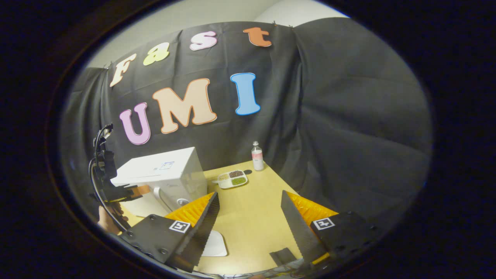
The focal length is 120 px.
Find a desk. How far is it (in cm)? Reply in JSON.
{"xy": [252, 217], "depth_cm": 36.7}
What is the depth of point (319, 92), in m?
0.591
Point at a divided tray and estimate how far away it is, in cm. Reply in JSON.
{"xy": [232, 178], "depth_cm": 62.4}
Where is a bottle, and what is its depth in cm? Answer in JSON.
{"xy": [257, 155], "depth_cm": 64.0}
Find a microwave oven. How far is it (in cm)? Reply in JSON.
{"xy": [166, 174], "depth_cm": 30.0}
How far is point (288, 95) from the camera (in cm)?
75.5
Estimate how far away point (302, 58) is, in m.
0.639
